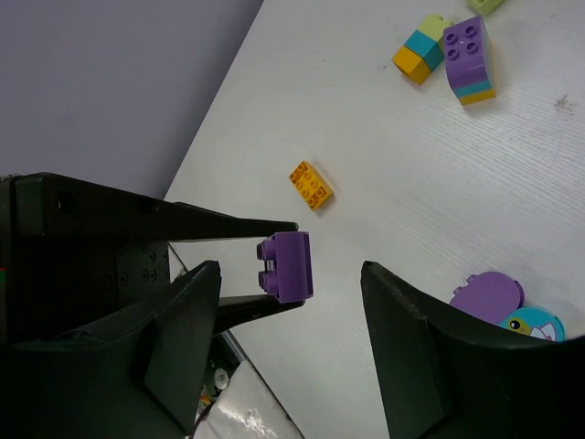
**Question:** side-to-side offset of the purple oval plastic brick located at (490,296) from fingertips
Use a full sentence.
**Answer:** The off-center distance of the purple oval plastic brick located at (490,296) from the gripper centerline is 0.167 m right.

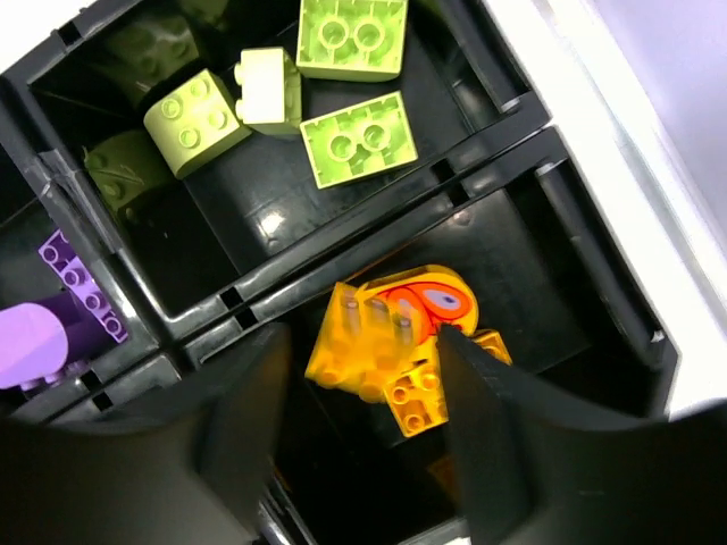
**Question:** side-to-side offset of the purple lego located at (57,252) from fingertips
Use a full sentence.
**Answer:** The off-center distance of the purple lego located at (57,252) from the gripper centerline is 0.153 m left.

